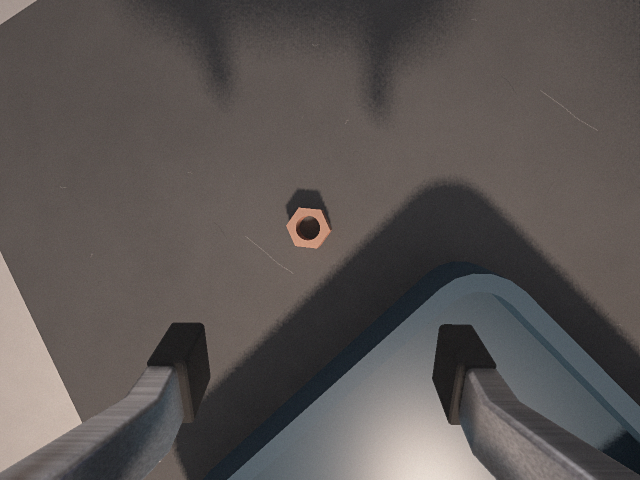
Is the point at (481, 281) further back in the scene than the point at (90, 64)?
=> no
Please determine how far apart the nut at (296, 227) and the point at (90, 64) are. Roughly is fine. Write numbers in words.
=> fifteen centimetres
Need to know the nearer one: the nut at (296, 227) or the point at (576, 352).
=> the point at (576, 352)
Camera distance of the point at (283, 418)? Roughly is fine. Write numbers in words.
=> eighteen centimetres
